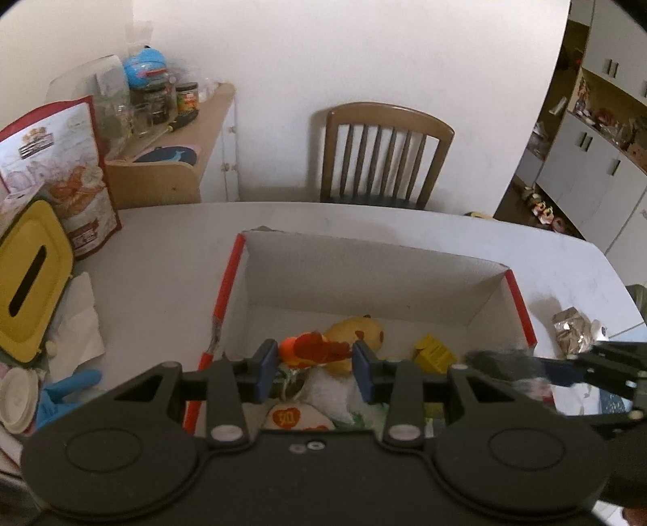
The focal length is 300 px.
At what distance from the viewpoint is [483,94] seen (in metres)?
0.89

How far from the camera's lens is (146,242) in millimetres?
385

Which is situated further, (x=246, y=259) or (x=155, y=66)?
(x=155, y=66)

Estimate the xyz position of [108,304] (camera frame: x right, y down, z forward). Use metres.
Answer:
(-0.260, 0.033, 0.311)

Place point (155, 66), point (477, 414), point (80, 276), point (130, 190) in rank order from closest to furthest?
point (477, 414) → point (80, 276) → point (130, 190) → point (155, 66)

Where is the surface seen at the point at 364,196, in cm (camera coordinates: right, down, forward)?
(18.0, -30.8, 111.0)

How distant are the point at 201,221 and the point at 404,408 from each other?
0.42m

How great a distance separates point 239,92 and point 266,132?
0.18 m

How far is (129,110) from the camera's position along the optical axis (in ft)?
1.74

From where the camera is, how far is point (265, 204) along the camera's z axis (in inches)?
18.33

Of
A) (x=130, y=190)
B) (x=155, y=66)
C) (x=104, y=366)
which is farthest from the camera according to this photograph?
(x=155, y=66)

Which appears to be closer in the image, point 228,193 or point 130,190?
point 130,190

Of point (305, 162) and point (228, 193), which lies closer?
point (228, 193)

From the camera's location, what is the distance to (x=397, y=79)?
0.85 m

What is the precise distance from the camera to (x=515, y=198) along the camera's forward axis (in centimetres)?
218.9

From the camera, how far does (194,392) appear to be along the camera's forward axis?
0.09 m

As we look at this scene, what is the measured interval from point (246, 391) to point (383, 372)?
0.05 metres

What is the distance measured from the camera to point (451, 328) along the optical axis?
1.126ft

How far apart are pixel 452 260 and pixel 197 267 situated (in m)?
0.30

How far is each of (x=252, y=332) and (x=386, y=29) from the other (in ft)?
3.24

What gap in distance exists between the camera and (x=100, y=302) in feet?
1.02

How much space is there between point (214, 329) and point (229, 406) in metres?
0.14

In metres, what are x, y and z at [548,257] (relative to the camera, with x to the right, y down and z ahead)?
(0.465, -0.040, 0.478)
